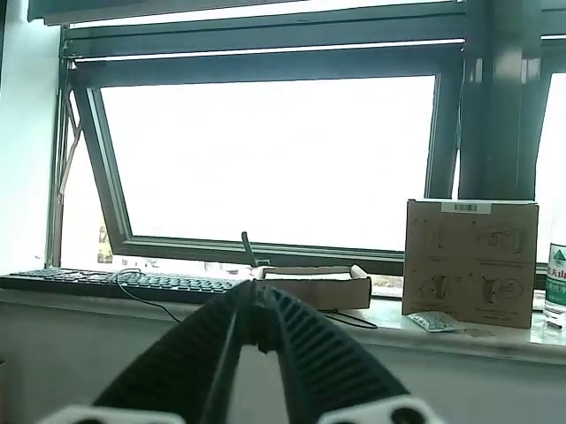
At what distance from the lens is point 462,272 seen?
0.598m

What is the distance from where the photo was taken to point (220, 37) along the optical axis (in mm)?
776

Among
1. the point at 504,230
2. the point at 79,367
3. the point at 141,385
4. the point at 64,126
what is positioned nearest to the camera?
the point at 141,385

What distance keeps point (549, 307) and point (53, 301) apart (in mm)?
809

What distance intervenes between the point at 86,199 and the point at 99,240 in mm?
108

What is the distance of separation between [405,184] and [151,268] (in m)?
0.597

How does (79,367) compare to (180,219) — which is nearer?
(79,367)

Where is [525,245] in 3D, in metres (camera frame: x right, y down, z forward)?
(0.331, 0.047, 0.573)

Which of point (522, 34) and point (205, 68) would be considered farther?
point (205, 68)

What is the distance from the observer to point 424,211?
605mm

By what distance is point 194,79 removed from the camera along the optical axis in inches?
31.98

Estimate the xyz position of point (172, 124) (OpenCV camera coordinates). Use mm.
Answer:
(-267, -191, 875)

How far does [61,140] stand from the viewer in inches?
33.08

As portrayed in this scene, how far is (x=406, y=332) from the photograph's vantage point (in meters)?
0.580

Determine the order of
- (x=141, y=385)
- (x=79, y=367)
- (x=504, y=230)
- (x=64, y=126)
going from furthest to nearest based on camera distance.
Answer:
1. (x=64, y=126)
2. (x=79, y=367)
3. (x=504, y=230)
4. (x=141, y=385)

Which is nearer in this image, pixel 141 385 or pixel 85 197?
pixel 141 385

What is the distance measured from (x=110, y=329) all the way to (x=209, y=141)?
420 mm

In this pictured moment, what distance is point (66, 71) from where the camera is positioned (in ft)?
2.736

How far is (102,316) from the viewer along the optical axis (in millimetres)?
677

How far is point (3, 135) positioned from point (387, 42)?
0.720m

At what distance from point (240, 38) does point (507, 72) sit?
47.4cm

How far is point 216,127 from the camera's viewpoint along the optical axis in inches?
33.69

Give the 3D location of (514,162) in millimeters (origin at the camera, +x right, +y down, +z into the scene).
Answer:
(345, -78, 629)
